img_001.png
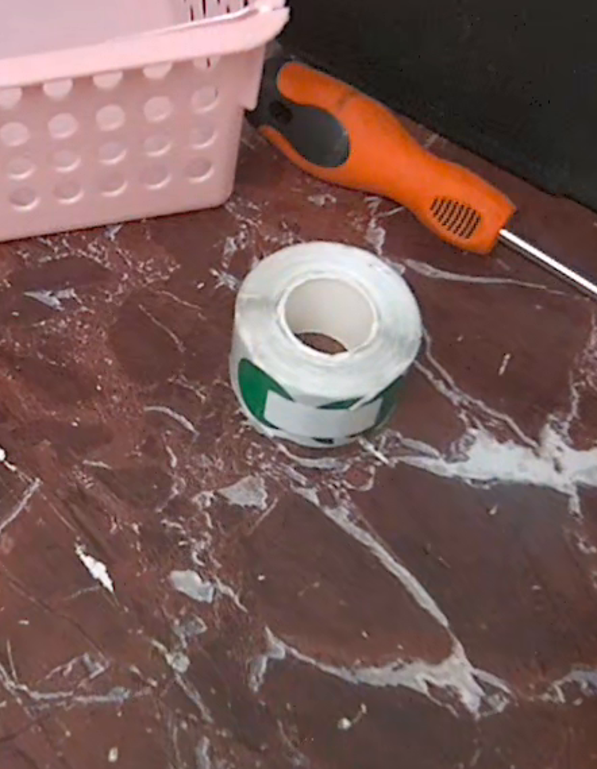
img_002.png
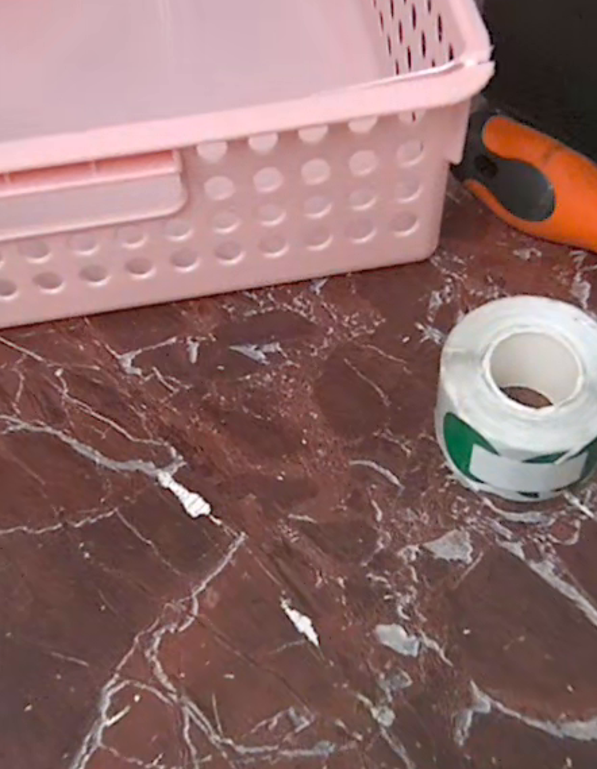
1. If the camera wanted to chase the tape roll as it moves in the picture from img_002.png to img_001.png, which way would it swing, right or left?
left
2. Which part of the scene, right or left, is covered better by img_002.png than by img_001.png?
left
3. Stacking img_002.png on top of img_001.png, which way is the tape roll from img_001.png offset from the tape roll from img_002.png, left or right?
left
